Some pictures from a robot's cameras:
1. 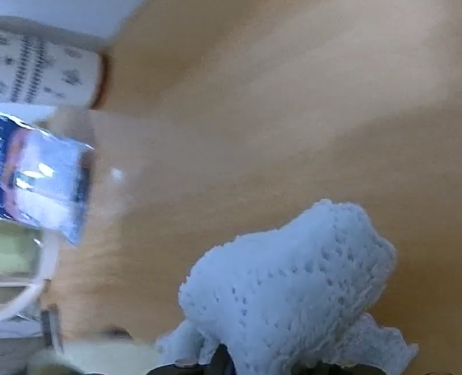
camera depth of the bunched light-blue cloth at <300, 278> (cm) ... 10
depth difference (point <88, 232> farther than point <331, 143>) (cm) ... 25
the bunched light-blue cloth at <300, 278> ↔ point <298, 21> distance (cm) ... 17
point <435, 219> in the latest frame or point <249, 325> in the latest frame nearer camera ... point <249, 325> in the latest frame
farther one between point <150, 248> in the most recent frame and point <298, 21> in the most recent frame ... point <150, 248> in the most recent frame
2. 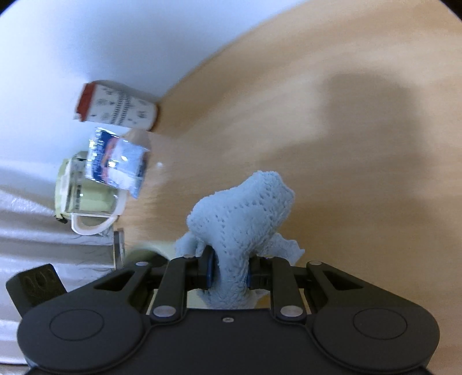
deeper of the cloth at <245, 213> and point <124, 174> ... point <124, 174>
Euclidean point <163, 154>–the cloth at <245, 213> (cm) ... 32
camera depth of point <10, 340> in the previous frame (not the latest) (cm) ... 101
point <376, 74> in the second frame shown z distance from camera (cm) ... 13
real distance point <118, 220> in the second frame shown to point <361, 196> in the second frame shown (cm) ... 62
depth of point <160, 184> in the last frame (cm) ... 39
